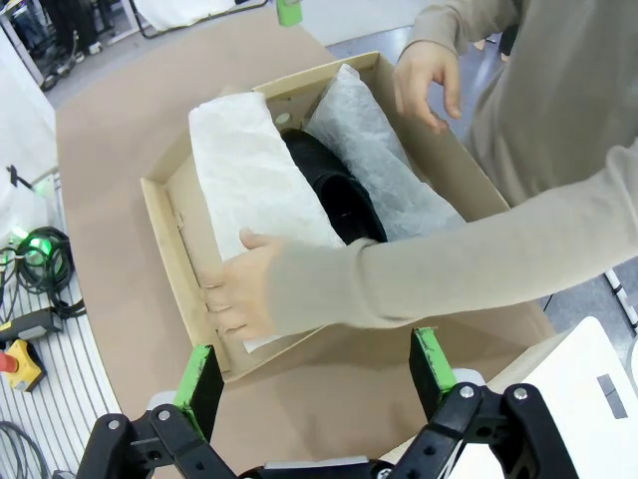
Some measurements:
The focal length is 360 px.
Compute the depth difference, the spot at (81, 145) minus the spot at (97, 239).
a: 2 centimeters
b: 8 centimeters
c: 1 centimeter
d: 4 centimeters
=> b
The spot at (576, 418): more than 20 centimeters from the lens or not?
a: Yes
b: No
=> a
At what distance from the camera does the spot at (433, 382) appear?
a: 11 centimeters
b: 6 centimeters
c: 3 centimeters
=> a
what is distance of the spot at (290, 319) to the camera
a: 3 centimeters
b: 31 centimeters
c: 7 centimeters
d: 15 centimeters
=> b
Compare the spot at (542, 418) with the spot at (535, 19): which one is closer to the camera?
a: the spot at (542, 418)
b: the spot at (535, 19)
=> a
